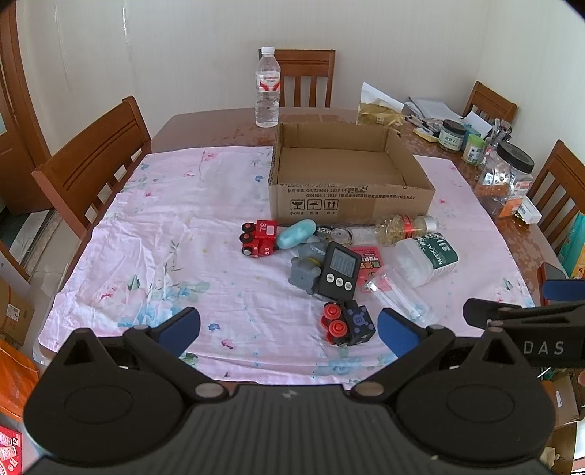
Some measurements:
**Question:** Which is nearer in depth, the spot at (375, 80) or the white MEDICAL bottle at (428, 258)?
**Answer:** the white MEDICAL bottle at (428, 258)

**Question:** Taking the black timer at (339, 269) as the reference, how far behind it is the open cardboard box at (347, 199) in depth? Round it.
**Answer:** approx. 5cm

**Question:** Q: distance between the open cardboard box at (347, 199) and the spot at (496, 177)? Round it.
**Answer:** approx. 35cm

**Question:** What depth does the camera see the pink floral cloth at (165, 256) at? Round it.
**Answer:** approx. 36cm

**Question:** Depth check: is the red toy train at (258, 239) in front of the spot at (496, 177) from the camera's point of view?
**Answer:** yes

